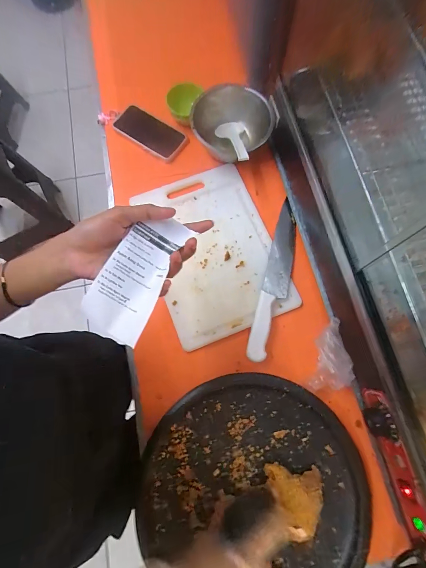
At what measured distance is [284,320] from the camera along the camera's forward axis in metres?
0.555

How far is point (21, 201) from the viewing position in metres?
1.106

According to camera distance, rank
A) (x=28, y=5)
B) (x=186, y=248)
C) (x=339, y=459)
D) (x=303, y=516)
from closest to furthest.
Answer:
(x=186, y=248) < (x=303, y=516) < (x=339, y=459) < (x=28, y=5)

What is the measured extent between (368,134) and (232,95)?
0.926 feet

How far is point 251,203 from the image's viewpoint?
61.5 centimetres

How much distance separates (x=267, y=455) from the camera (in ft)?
1.505

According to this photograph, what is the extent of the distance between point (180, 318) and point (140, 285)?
239mm

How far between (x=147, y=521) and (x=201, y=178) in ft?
2.029

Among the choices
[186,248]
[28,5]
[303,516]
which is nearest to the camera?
[186,248]

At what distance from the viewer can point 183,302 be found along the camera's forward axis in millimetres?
554

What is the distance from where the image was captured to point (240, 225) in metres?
0.599

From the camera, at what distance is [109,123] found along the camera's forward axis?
64.3cm

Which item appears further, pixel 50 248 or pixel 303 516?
pixel 303 516

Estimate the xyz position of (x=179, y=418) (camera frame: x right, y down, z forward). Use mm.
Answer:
(-53, 215, 461)

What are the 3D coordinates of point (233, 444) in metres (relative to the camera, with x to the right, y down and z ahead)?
(0.033, 0.258, 0.463)

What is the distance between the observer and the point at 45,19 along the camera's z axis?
5.003ft

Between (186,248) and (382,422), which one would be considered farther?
(382,422)

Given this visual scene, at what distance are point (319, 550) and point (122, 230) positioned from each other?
52.8 centimetres

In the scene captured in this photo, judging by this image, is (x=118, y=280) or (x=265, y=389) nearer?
(x=118, y=280)

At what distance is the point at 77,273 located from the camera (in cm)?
30.9

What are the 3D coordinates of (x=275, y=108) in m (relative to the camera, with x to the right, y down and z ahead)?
(0.125, -0.351, 0.576)

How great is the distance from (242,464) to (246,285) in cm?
30.3

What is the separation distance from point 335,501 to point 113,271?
47.0 cm
